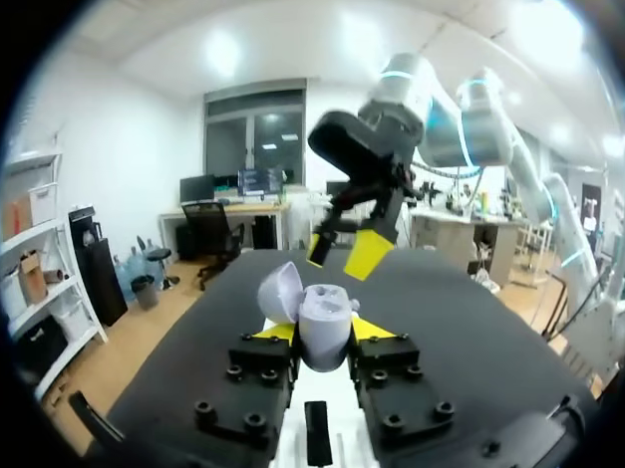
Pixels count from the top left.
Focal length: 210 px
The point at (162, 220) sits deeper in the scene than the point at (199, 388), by 2.09 m.
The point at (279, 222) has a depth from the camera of 2.17 m.
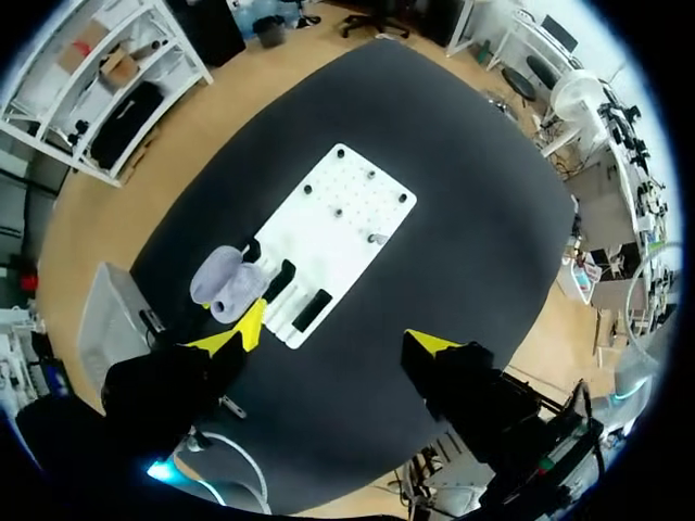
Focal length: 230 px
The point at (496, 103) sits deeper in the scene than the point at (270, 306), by 0.83 m.
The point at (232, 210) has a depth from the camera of 0.35 m.
